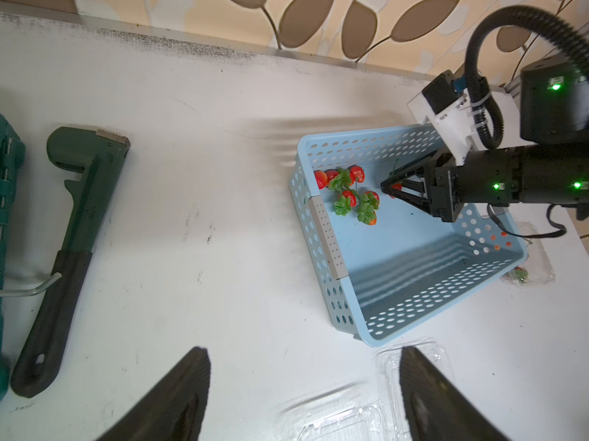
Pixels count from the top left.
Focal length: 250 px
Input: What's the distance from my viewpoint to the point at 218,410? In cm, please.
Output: 24.2cm
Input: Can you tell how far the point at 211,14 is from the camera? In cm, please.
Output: 36.5cm
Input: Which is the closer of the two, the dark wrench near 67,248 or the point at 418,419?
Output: the point at 418,419
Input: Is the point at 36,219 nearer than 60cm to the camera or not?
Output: yes
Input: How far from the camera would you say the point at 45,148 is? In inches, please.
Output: 10.4in
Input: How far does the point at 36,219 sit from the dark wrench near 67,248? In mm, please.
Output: 46mm
